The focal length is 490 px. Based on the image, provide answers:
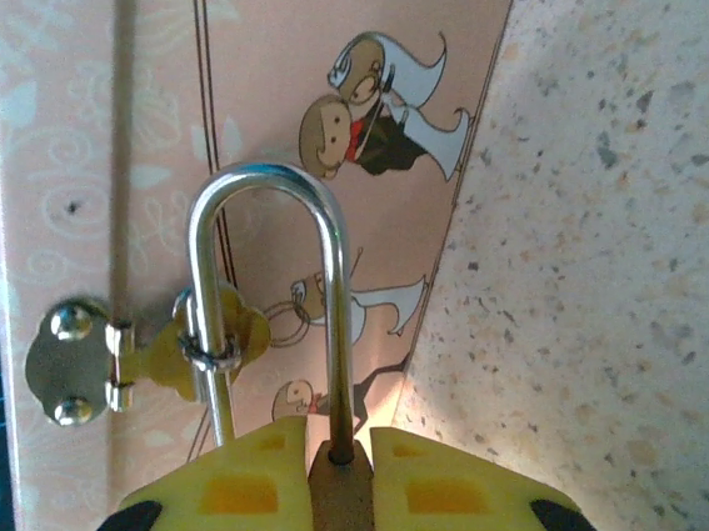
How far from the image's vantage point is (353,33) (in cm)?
7.8

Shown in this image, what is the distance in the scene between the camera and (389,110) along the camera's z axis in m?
0.088

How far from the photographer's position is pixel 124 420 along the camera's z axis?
0.083 meters

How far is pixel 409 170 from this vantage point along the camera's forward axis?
0.097 m

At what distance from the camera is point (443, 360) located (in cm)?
11.5

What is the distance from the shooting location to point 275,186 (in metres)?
0.073

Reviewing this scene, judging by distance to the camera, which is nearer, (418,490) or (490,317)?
(418,490)

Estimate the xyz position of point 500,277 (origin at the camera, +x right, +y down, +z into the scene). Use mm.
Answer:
(30, 3, 101)

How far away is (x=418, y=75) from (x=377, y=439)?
65 mm

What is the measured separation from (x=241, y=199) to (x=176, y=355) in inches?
1.14

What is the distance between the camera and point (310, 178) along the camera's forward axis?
0.074m

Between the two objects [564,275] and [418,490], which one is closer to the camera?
[418,490]

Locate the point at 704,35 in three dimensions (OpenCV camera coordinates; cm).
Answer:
(4.9, -3.3, 7.0)

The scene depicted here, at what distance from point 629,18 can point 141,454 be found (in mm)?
112

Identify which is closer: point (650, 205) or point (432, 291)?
point (650, 205)

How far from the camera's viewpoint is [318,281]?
0.326 ft

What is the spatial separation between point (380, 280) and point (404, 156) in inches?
1.05

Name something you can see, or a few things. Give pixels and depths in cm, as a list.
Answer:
- padlock (344,502): 7.6 cm
